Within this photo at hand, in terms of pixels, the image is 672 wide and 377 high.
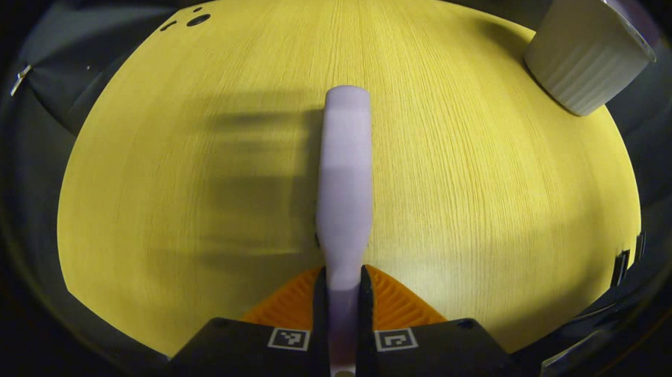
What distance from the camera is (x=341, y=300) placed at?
114 millimetres

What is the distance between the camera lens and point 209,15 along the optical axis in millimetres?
321

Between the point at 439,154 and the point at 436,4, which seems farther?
the point at 436,4

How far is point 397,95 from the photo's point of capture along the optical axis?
0.241 metres

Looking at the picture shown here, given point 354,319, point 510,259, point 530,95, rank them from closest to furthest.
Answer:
1. point 354,319
2. point 510,259
3. point 530,95

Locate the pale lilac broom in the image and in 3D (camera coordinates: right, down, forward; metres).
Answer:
(346, 175), at (0.006, -0.009, 0.136)

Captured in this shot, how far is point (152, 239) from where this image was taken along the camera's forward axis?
0.189 meters

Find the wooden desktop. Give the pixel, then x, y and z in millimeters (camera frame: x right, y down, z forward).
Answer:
[204,189], at (-129, 5, 208)

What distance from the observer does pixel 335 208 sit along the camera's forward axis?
131mm

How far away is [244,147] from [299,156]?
0.193 ft

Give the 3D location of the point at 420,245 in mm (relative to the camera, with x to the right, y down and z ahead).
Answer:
(73, 58, 191)

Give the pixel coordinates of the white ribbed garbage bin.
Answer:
(584, 56)

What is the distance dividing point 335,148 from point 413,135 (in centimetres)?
11.9

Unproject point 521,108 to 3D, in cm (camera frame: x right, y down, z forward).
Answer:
(26.7, -12.2, 24.1)

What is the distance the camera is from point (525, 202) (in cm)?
20.0

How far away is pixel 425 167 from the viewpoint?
214 millimetres

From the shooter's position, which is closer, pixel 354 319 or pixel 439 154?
pixel 354 319

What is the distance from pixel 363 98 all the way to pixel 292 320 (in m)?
0.161

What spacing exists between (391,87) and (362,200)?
0.187 metres

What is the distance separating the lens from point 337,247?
125 mm
